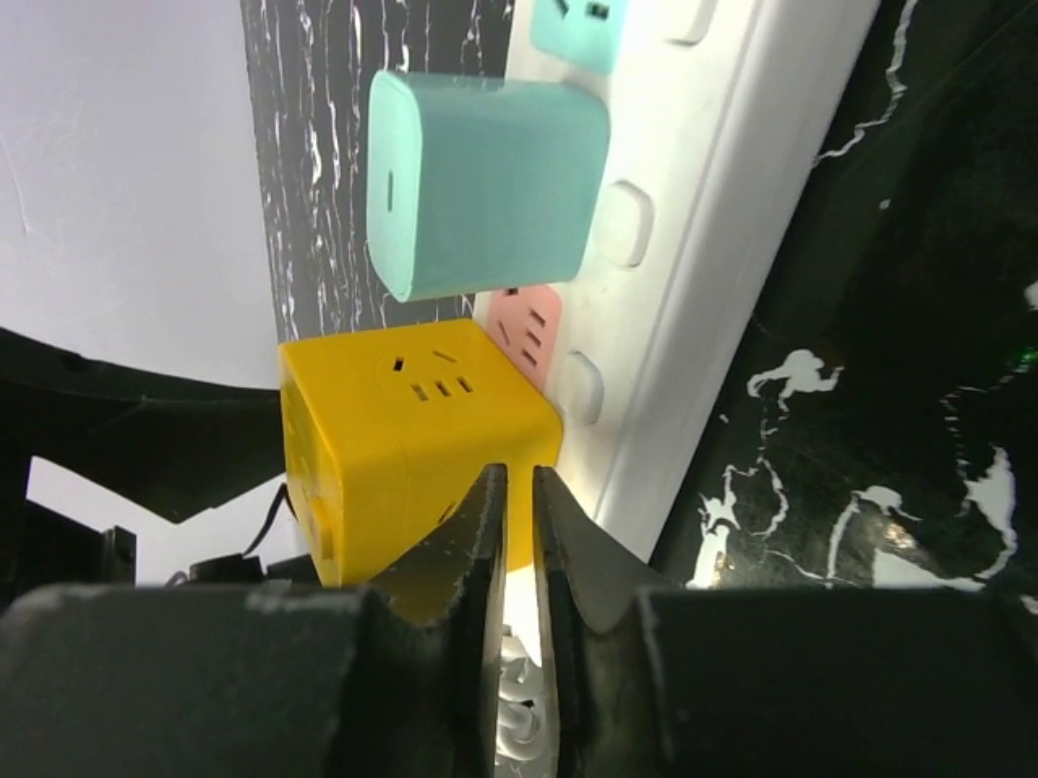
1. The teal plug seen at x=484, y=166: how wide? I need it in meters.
0.050
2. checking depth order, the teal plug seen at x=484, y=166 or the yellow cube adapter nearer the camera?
teal plug
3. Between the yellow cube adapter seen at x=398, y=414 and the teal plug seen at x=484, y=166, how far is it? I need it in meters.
0.064
